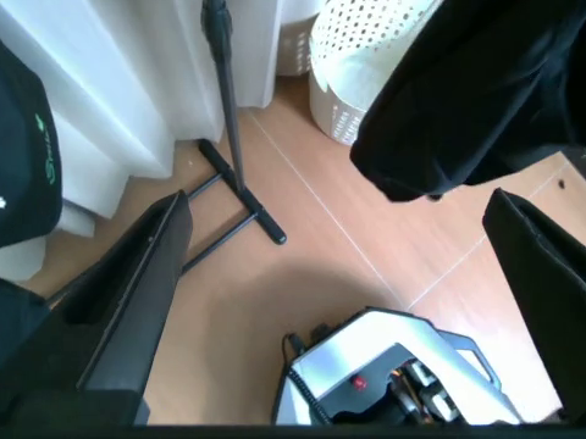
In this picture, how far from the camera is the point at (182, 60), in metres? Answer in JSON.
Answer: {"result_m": 0.772}
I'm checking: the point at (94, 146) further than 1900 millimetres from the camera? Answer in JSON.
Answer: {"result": false}
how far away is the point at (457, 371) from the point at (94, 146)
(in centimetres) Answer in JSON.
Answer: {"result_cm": 98.8}
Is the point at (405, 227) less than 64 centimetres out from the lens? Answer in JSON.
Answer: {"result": false}
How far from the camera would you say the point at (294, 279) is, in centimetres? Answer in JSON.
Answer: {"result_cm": 117.9}
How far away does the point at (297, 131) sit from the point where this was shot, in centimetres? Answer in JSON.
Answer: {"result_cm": 129.2}
